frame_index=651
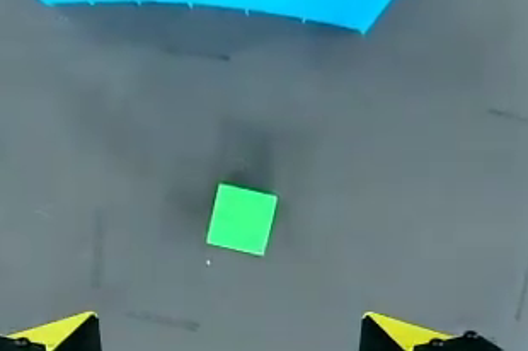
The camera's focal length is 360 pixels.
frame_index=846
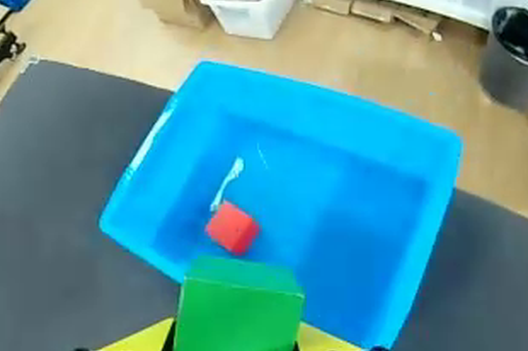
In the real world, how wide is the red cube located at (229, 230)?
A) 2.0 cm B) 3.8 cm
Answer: B
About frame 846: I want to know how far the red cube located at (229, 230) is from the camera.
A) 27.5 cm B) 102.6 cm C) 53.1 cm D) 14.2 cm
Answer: A
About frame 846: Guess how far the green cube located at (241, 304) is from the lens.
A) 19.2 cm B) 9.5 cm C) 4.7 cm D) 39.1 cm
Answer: B
